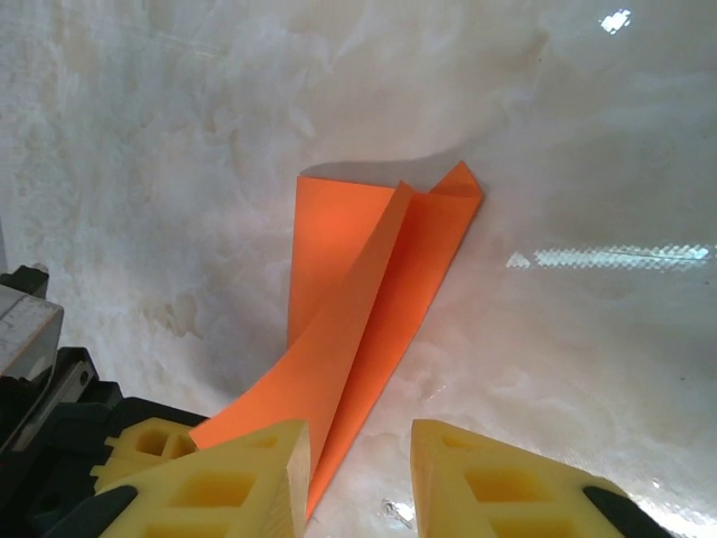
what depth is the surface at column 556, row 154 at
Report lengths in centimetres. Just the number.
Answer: 10.9
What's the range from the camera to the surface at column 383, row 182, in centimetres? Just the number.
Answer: 14.5
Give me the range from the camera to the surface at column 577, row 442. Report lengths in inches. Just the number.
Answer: 4.4
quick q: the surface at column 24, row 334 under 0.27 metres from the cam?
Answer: Yes.
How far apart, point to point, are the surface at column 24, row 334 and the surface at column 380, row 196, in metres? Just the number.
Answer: 0.106
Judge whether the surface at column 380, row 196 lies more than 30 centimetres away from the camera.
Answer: No.
